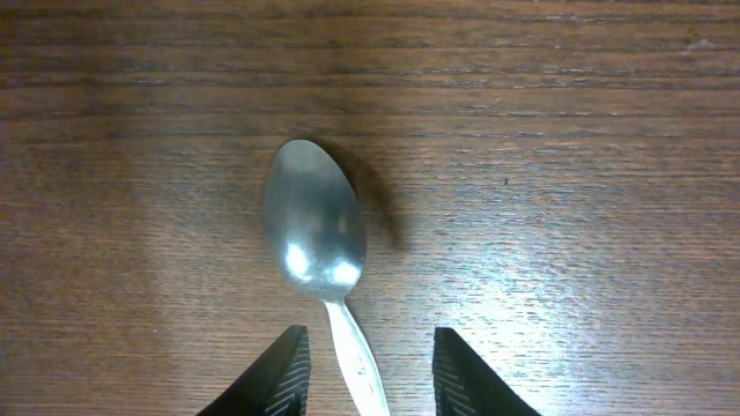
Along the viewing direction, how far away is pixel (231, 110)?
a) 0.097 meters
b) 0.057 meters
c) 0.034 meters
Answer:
a
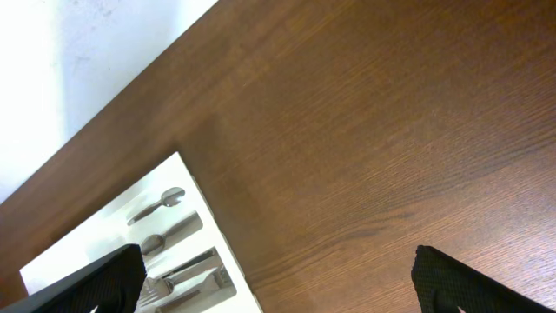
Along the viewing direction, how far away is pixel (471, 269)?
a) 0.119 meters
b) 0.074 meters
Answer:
b
